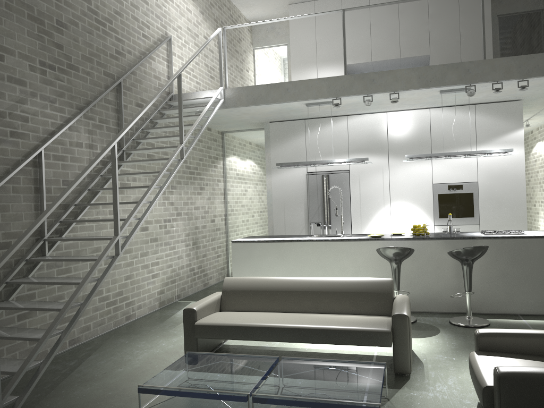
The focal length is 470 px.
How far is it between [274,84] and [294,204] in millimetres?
2359

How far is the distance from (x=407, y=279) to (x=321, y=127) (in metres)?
3.34

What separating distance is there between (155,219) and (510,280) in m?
4.86

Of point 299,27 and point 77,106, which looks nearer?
point 77,106

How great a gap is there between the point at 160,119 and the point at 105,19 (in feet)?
4.84

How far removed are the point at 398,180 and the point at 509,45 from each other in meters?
4.81

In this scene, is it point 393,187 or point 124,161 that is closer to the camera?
point 124,161

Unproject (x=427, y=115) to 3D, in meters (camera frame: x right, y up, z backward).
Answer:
(2.60, 1.49, -7.89)

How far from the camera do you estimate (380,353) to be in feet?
15.1

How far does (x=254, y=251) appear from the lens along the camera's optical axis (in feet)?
22.2

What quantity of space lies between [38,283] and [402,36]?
871cm

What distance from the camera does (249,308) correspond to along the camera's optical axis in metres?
4.93

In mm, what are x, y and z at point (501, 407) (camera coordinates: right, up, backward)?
(1246, -1107, -2560)

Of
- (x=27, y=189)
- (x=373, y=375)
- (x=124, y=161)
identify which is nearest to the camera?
(x=373, y=375)

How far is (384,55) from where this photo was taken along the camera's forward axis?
1013 centimetres

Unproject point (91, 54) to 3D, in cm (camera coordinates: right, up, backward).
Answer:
(-217, 180, -566)

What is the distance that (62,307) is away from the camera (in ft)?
12.6

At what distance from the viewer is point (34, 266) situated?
4.64 metres

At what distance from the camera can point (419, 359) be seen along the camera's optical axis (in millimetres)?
4378

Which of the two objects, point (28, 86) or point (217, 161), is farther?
point (217, 161)

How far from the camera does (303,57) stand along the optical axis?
34.8 ft

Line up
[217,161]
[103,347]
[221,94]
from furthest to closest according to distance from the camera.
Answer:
[217,161]
[221,94]
[103,347]

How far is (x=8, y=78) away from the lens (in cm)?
447
